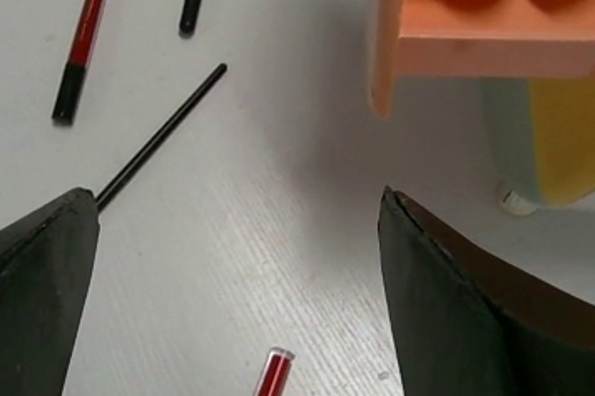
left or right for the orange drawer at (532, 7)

Right, judging by the image.

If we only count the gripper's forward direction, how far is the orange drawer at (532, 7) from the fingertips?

Looks like 10.8cm.

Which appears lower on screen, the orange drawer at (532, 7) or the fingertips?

The fingertips are lower in the picture.

